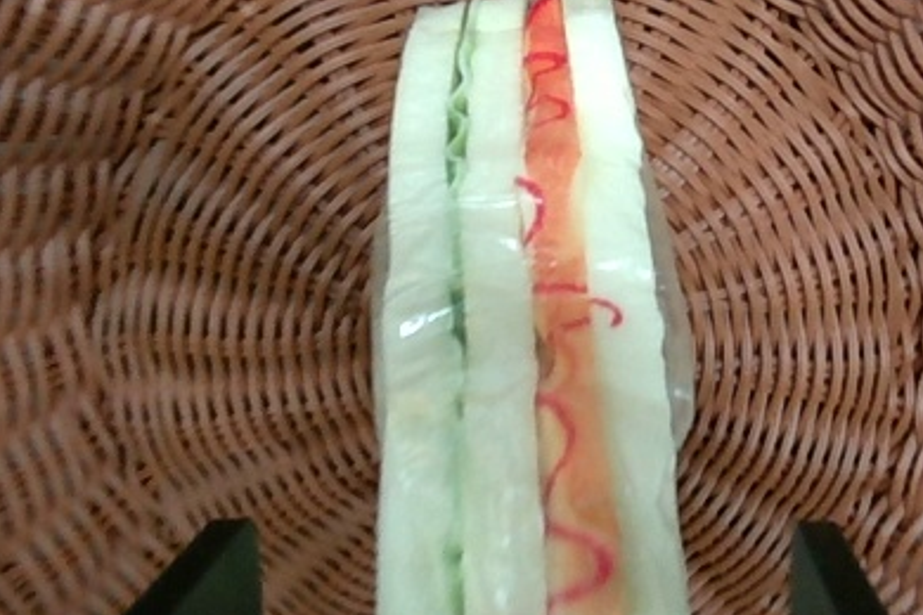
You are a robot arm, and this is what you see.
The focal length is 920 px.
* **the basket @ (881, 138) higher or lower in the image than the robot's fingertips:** higher
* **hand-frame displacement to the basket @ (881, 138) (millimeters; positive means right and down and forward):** 85, -66, 86
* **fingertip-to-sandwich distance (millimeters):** 33
